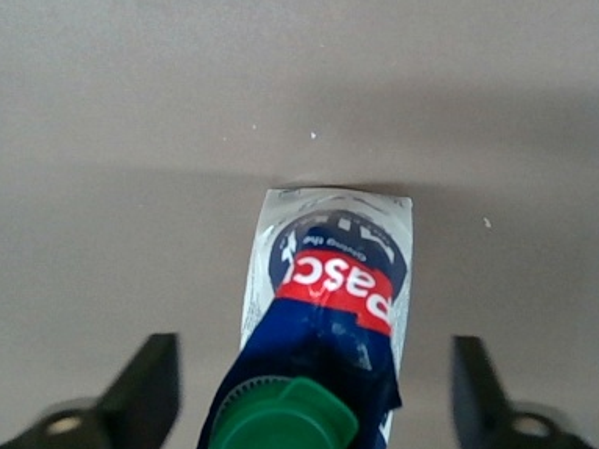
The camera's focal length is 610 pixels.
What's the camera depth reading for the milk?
14.2 cm.
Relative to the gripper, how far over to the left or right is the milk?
0.4 cm right.
